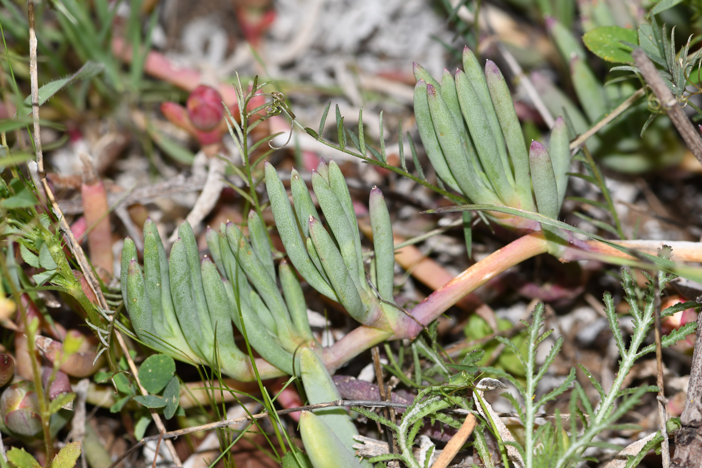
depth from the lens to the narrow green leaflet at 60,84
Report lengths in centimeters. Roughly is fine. about 20 centimeters
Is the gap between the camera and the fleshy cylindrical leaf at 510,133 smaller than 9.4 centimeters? no
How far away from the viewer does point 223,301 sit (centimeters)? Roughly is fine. about 18 centimeters
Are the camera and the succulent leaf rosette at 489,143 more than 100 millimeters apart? yes
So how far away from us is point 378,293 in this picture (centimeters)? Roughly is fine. about 18 centimeters
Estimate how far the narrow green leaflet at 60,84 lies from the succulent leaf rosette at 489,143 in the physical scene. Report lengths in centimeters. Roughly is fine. about 11 centimeters
